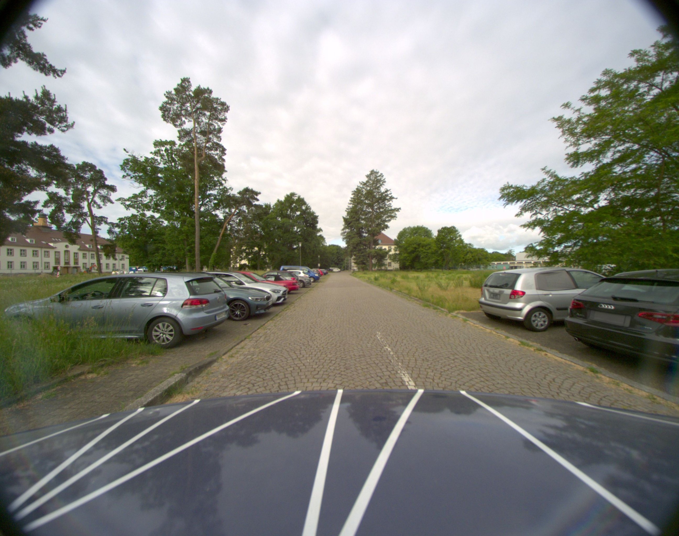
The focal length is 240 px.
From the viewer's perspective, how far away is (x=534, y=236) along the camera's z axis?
812cm

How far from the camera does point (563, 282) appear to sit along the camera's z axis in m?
5.65

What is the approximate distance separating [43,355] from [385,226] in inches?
2557

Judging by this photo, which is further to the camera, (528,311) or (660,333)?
(528,311)

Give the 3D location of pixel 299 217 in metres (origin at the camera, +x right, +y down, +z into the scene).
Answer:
(-13.29, -17.05, 76.32)

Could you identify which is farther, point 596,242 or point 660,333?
point 596,242

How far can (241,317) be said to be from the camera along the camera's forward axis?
7.26m

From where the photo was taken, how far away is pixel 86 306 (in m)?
4.19

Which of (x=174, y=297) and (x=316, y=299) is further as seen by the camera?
(x=316, y=299)

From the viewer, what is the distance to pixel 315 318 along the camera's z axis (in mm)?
7995

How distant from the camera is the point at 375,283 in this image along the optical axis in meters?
24.9

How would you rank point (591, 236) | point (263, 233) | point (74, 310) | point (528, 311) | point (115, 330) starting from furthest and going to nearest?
point (263, 233)
point (591, 236)
point (528, 311)
point (74, 310)
point (115, 330)

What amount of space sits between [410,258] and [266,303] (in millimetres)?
68898

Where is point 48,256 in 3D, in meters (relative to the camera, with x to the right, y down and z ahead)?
(-96.91, -4.55, 79.02)

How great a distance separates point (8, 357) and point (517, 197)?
42.2 ft

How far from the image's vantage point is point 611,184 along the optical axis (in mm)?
7468

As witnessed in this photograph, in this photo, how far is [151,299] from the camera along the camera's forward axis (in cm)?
467

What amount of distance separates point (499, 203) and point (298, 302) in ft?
32.9

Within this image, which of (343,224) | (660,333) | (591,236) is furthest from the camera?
(343,224)

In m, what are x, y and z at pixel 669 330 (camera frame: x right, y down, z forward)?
(4.14, 0.76, 3.01)

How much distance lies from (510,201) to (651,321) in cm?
737

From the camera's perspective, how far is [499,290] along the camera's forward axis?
680 centimetres

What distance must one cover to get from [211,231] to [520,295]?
59.7 meters
